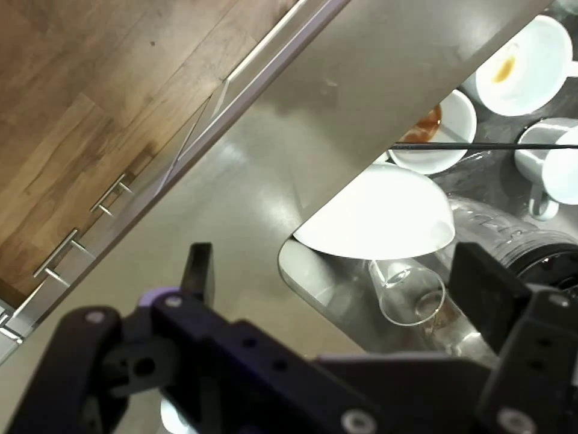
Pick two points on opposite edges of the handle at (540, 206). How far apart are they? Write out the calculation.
Real size: about 3.6 cm
Opposite edges: (529, 195), (552, 217)
Size in pixels = sqrt((552 - 529)^2 + (217 - 195)^2) = 32 px
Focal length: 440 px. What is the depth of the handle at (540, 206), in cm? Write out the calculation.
Depth = focal length * real size / size in pixels = 440 * 3.6 / 32 = 49.5 cm
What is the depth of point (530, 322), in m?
0.095
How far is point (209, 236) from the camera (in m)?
0.347
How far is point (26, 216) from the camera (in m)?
1.350
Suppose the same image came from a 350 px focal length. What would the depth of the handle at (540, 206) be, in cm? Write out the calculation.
Depth = focal length * real size / size in pixels = 350 * 3.6 / 32 = 39.4 cm
